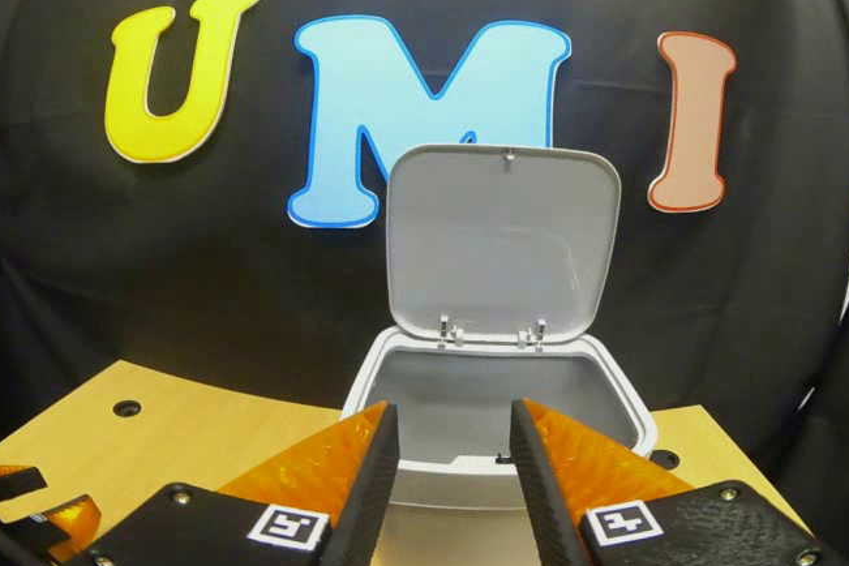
Question: What's the white plastic bin lid's width?
A) 189mm B) 107mm
Answer: A)

